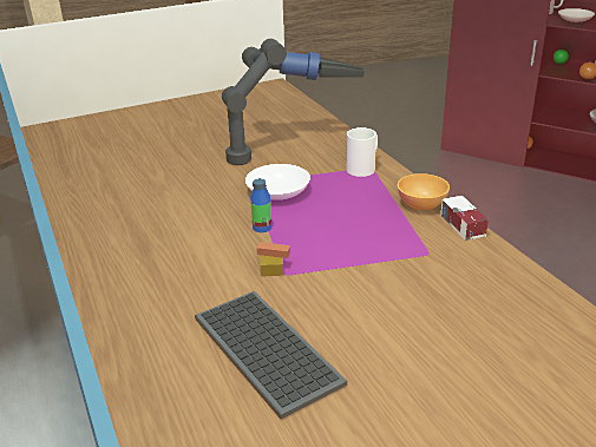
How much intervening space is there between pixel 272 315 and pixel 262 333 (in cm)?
4.9

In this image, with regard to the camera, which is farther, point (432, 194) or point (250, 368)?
point (432, 194)

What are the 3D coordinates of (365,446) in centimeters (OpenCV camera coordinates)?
(10.0, 33.3, 102.7)

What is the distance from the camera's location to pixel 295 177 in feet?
5.695

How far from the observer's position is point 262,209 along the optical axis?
1.516 metres

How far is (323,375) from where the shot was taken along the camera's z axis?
3.728 feet

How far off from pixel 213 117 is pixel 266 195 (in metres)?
0.706

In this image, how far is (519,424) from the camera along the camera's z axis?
3.462 ft

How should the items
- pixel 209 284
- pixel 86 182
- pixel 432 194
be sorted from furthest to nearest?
pixel 86 182
pixel 432 194
pixel 209 284

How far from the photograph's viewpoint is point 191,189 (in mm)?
1735

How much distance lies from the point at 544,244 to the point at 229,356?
6.498 ft

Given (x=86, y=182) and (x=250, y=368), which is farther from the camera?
(x=86, y=182)

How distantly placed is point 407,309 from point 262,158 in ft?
2.401

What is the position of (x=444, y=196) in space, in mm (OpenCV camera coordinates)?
(334, -62, 1575)

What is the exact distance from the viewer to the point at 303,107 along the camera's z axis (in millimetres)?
2176

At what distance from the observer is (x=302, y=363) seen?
1.157 m

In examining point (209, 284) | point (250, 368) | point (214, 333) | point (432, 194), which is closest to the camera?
point (250, 368)

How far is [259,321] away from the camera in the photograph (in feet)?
4.121

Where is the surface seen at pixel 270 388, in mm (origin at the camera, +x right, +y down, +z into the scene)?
(-44, 267, 1110)

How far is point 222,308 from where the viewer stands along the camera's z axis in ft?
4.238

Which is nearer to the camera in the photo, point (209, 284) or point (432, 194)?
point (209, 284)

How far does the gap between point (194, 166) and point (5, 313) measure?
3.804 feet

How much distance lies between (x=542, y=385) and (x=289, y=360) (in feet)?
1.365
